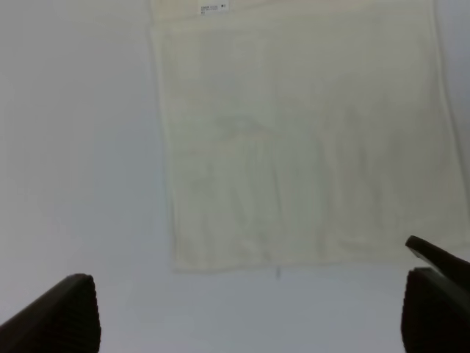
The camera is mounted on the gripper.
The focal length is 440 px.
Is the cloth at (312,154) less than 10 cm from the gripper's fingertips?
no
